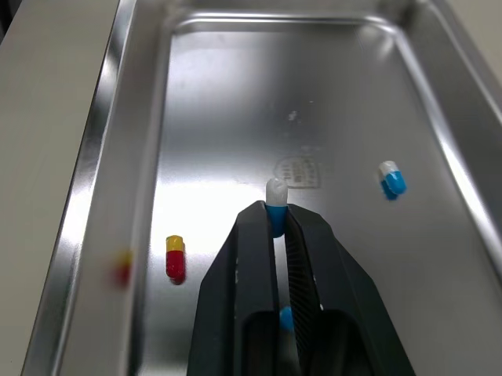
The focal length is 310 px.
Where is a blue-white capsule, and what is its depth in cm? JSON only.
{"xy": [391, 176], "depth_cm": 16.4}
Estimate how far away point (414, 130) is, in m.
0.189
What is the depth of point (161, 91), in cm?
19.0
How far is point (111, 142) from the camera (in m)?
0.140
